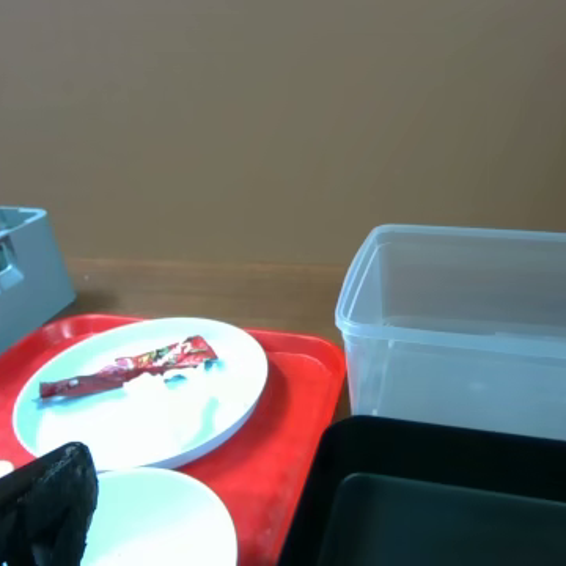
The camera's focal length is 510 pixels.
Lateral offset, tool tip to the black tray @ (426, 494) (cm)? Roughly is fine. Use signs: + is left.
-5

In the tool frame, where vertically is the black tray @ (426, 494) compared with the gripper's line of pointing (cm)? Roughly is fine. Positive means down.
18

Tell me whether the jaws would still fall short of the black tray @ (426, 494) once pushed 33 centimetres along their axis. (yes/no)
No.

